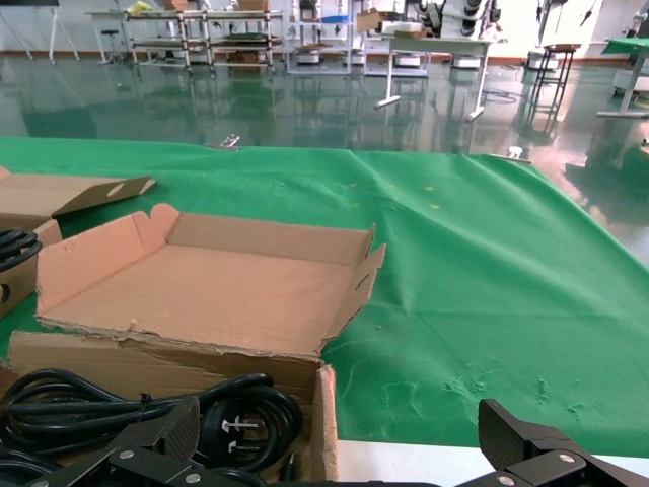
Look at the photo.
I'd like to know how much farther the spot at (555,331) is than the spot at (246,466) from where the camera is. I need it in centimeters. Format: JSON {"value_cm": 11.6}
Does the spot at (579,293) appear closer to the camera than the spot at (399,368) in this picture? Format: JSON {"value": false}
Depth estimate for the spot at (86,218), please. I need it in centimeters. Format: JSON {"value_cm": 50.2}
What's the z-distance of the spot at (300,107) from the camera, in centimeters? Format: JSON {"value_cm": 355.3}
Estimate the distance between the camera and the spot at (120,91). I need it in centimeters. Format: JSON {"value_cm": 405.9}
